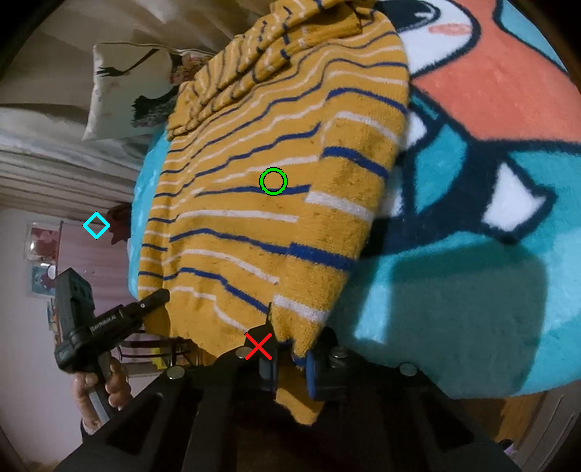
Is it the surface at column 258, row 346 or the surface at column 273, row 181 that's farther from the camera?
surface at column 273, row 181
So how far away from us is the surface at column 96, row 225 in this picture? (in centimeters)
131.1
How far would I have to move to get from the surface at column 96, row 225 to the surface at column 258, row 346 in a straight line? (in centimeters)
197.9
